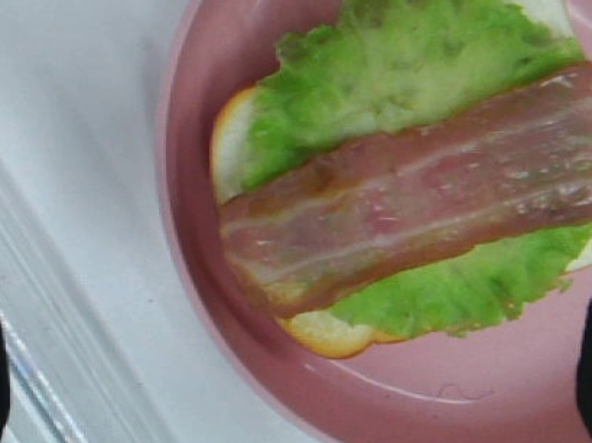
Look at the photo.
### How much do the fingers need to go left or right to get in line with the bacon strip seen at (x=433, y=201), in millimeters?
right by 43 millimeters

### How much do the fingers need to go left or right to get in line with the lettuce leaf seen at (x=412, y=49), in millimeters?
right by 39 millimeters

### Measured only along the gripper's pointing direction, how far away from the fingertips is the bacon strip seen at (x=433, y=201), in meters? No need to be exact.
around 0.09 meters

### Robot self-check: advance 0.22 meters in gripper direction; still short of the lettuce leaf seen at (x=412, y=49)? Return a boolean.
false

